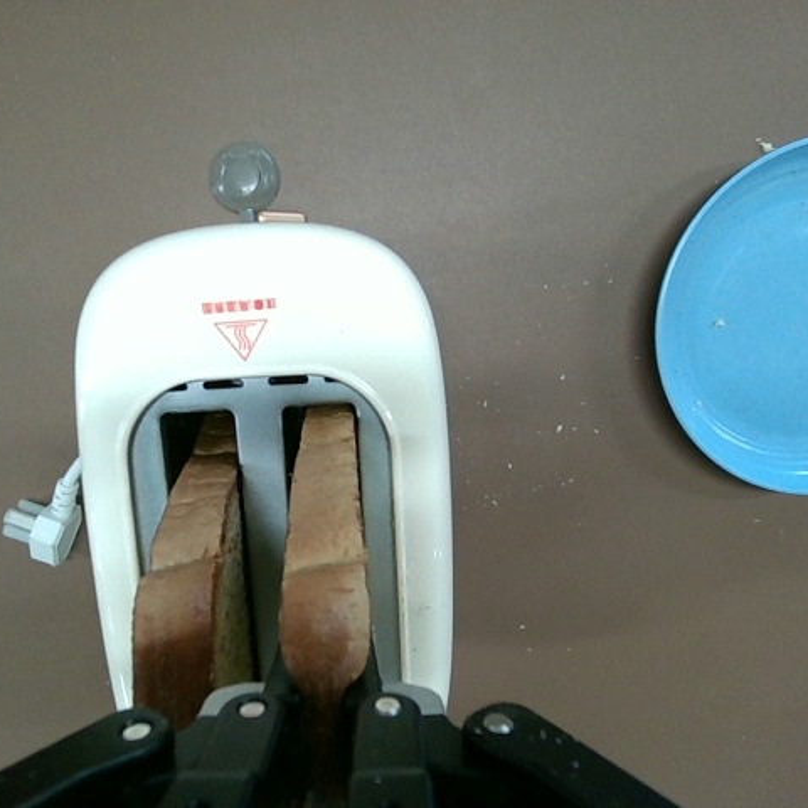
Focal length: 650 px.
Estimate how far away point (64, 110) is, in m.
0.350
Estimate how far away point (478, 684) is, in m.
0.416
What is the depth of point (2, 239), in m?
0.361
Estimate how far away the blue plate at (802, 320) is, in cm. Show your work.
Physical size ~ 18.9 cm
Edges: (779, 148), (779, 490)
Apparent size = 490 - 148 = 342 px
Distance from the camera = focal length * physical size / apparent size = 650 * 18.9 / 342 = 35.9 cm
